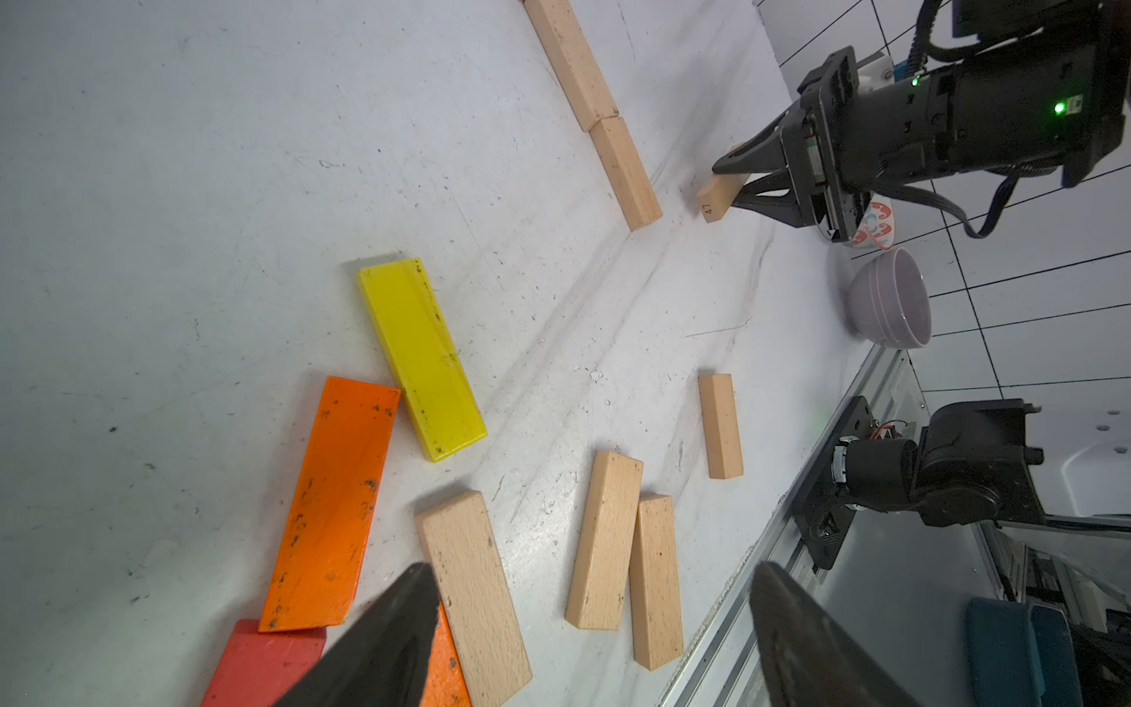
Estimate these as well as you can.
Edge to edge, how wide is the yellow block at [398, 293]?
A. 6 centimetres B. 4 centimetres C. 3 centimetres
C. 3 centimetres
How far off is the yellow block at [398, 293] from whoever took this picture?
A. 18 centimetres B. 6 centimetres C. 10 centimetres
A. 18 centimetres
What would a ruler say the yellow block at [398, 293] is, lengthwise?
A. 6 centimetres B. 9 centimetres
B. 9 centimetres
